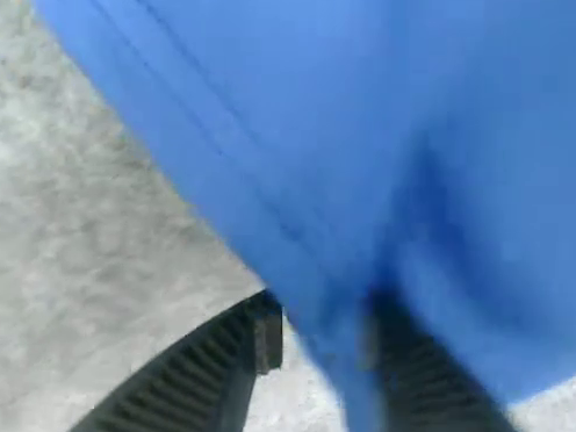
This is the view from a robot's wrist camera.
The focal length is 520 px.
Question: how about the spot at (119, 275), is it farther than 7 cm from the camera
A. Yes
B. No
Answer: A

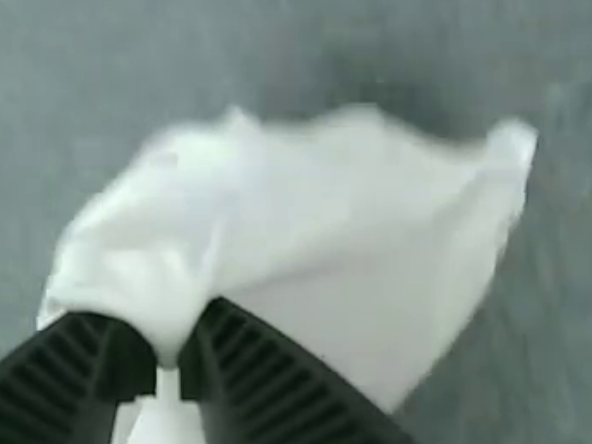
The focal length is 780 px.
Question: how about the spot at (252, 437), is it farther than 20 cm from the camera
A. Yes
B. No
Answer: B

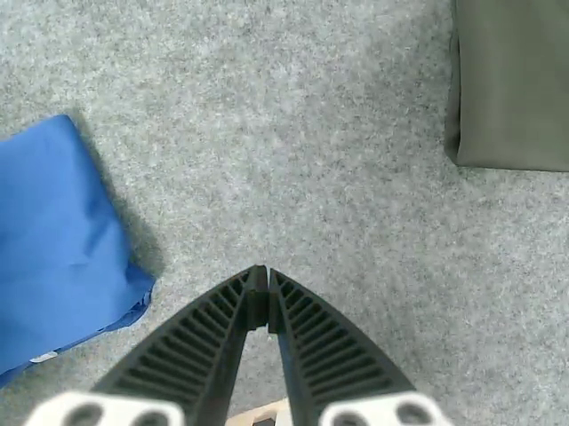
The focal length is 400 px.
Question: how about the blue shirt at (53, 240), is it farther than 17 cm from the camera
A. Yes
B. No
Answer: A

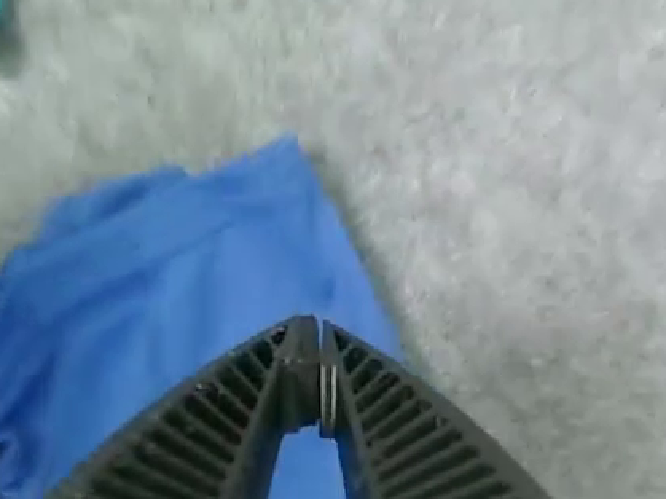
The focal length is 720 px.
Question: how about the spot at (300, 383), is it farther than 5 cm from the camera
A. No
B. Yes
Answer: B

